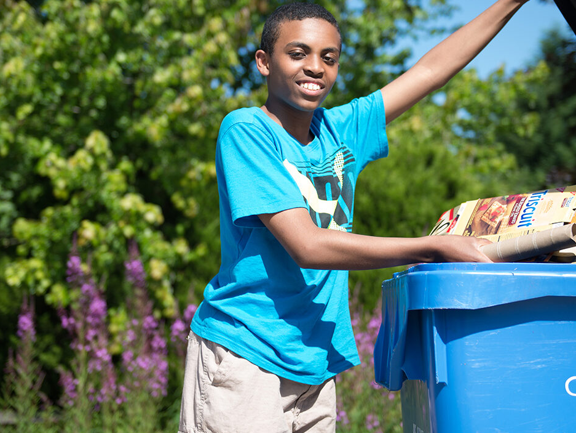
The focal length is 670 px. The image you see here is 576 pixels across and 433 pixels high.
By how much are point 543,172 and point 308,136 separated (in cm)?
1787

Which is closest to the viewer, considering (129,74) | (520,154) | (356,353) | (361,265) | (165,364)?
(361,265)

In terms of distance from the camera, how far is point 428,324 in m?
1.56

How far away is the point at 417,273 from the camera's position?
1547mm

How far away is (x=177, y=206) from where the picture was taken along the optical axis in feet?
17.8

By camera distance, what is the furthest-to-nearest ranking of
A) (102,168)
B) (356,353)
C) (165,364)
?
1. (102,168)
2. (165,364)
3. (356,353)

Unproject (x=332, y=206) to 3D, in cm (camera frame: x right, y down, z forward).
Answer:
(13, -3, 193)

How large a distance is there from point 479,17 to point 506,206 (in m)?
0.75

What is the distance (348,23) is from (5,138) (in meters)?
4.31

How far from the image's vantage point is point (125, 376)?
3.81m

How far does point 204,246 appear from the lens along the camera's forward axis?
5198 mm

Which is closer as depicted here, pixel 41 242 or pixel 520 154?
pixel 41 242

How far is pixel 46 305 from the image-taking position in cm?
599

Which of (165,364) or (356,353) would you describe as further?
(165,364)

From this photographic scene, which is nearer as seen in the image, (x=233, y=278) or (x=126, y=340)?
(x=233, y=278)

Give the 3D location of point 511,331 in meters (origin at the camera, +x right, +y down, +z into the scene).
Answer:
(0.50, 0.25, 1.51)

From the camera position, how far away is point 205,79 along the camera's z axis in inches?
205

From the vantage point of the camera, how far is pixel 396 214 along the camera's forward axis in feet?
17.9

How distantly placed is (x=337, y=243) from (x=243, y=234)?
34cm

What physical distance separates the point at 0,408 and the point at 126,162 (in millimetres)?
2007

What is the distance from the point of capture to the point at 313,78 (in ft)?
6.20

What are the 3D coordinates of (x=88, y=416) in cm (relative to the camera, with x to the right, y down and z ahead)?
(-112, 112, 379)

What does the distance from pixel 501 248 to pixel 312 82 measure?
70 cm
